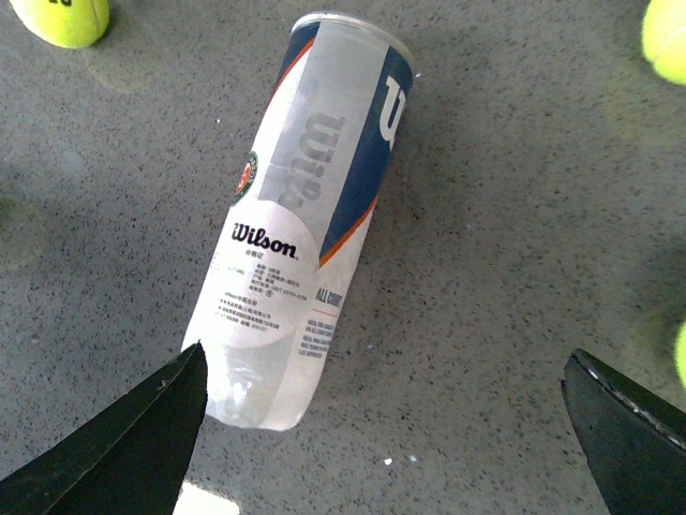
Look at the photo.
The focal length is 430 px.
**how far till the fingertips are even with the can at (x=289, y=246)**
Looks like 4.0in.

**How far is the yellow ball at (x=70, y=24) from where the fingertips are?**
Something like 15.2in.

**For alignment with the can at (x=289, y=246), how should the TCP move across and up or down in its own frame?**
Go 1.3in to the left and 1.0in down.

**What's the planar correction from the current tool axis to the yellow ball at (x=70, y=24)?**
Shift 8.8in to the left and 2.6in up.

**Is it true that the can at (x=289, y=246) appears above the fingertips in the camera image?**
Yes.

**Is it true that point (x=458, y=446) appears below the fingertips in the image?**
Yes.

